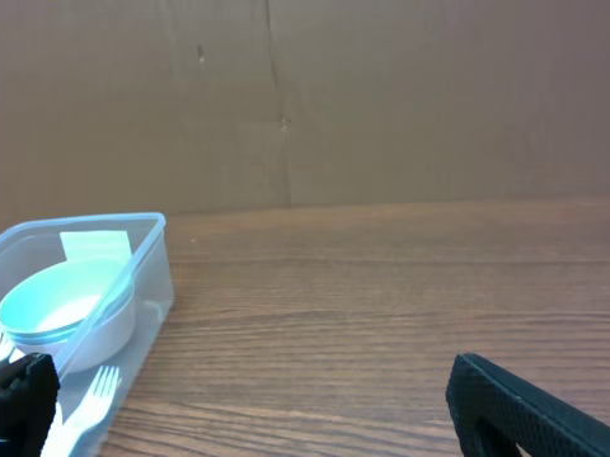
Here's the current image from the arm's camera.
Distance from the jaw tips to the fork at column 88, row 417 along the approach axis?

about 0.150 metres

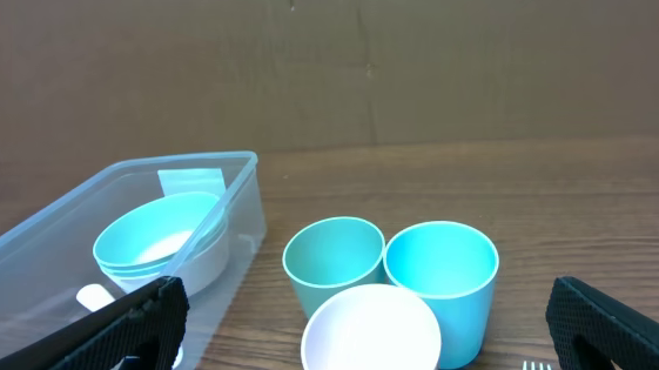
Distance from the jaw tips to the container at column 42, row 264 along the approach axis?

about 0.203 metres

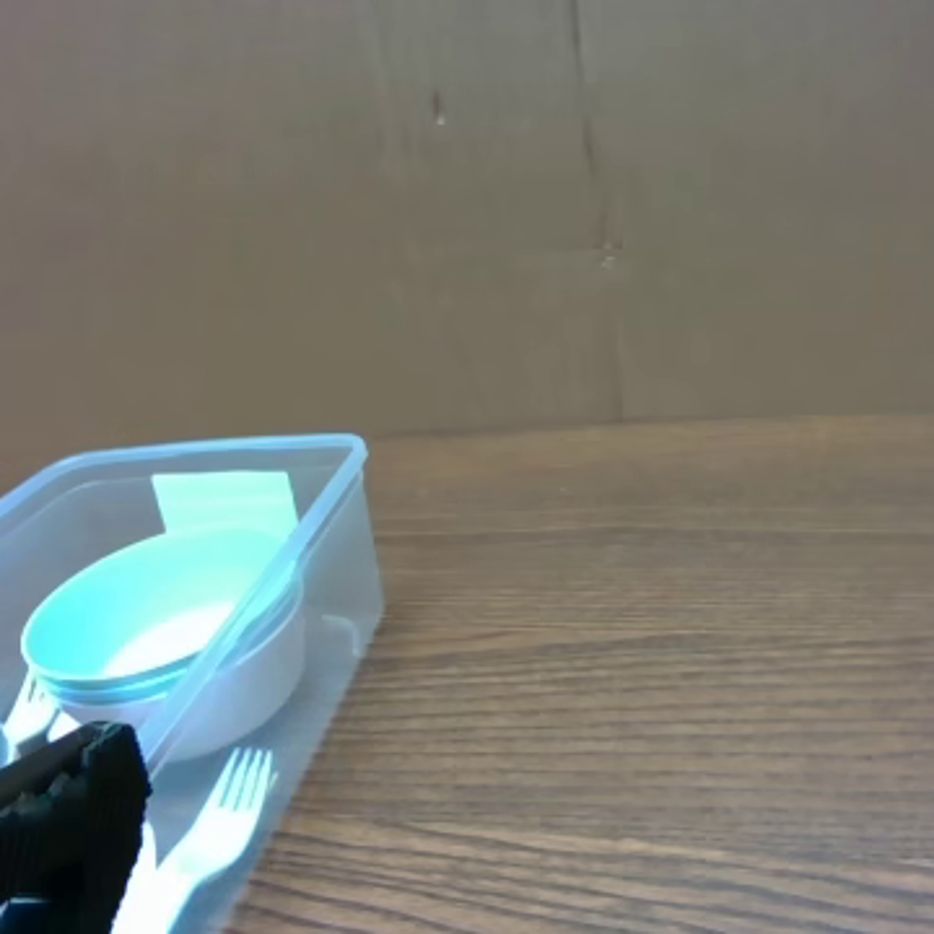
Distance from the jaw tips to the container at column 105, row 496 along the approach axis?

about 0.335 metres

